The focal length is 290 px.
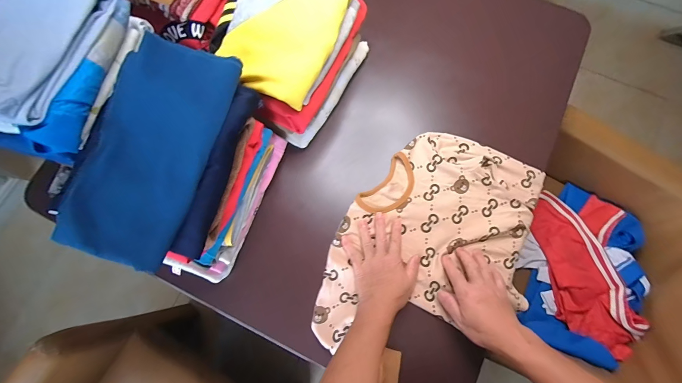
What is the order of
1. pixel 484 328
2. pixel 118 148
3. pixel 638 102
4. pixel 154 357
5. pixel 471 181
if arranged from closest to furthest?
pixel 118 148 < pixel 484 328 < pixel 471 181 < pixel 154 357 < pixel 638 102

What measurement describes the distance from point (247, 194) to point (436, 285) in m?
0.396

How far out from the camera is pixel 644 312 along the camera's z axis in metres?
0.802

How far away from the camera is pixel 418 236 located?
59.2 centimetres

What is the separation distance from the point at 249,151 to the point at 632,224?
43.53 inches

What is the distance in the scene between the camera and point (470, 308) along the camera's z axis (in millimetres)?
483

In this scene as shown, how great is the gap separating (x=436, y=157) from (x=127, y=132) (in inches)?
21.11

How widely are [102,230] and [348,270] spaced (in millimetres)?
389

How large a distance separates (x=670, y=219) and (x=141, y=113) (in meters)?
1.232

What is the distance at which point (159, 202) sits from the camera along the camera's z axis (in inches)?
14.76

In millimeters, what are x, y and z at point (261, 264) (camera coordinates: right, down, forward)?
(-174, 160, 638)

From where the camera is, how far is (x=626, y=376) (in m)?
0.702

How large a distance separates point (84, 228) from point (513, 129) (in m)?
0.850

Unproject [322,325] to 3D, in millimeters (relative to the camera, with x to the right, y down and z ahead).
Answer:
(-34, 254, 551)

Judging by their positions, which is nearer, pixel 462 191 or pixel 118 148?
pixel 118 148

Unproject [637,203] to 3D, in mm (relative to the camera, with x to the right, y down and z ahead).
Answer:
(862, 34, 848)

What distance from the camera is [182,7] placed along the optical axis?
507mm

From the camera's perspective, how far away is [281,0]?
19.46 inches

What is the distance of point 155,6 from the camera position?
1.701 feet

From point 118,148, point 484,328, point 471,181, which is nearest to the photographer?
point 118,148

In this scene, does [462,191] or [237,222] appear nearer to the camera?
[237,222]

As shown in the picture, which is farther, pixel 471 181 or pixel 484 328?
pixel 471 181

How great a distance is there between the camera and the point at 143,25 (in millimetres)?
488
